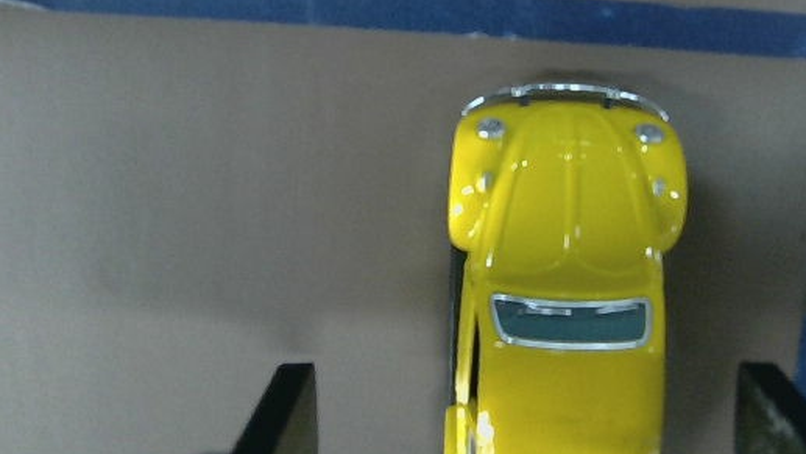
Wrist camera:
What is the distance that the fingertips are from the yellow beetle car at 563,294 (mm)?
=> 36 mm
